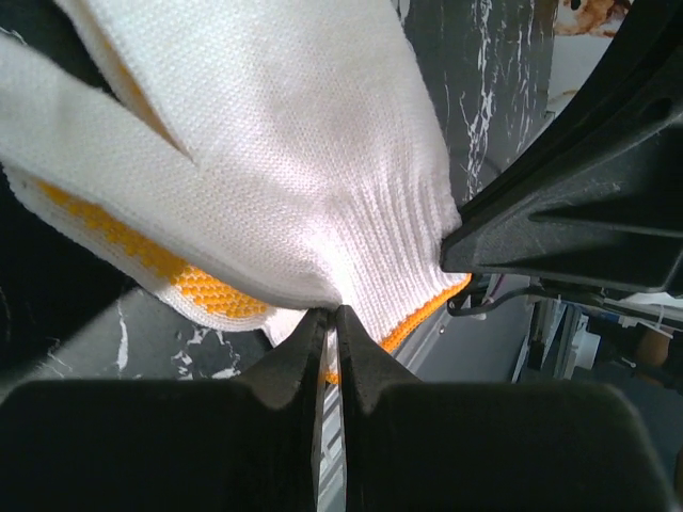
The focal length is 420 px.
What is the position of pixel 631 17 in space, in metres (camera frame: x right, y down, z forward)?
(0.102, -0.083, 0.142)

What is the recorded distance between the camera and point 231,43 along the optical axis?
0.417 ft

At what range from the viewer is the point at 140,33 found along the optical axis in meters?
0.112

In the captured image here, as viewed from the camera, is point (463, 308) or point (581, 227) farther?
point (463, 308)

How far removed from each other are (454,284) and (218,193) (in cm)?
9.8

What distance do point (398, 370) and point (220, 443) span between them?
0.197ft

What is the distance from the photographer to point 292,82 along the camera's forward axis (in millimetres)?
136

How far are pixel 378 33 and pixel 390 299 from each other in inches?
3.77

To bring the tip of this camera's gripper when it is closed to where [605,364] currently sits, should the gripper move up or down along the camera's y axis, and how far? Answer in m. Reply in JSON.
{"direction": "down", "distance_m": 0.309}

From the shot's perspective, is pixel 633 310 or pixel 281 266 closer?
pixel 281 266

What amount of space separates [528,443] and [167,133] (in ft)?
0.387

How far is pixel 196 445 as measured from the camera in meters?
0.031

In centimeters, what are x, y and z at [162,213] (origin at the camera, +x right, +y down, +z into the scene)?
(-4.5, -1.2, 11.0)

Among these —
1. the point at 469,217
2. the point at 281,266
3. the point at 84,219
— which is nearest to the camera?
the point at 84,219

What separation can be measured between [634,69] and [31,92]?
0.576 feet

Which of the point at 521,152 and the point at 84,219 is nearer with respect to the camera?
the point at 84,219

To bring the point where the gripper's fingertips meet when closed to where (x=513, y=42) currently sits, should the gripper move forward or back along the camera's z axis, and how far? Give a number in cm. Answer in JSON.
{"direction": "forward", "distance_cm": 26.2}

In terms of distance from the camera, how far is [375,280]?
157 millimetres

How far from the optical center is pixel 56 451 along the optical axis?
0.101 feet

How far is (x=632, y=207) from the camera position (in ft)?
0.470

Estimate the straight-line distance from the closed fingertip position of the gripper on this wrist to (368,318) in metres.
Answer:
0.019

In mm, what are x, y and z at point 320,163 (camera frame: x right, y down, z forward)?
(-4, -33, 142)

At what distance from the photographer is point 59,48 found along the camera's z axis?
112mm

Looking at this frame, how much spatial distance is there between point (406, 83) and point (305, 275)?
7.7 cm

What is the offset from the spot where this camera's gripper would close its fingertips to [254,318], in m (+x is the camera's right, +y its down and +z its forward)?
(-0.032, 0.006, 0.024)

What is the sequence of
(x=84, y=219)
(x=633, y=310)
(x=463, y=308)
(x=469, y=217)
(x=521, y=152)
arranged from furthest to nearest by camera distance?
(x=633, y=310)
(x=521, y=152)
(x=463, y=308)
(x=469, y=217)
(x=84, y=219)

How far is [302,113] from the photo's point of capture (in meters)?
0.138
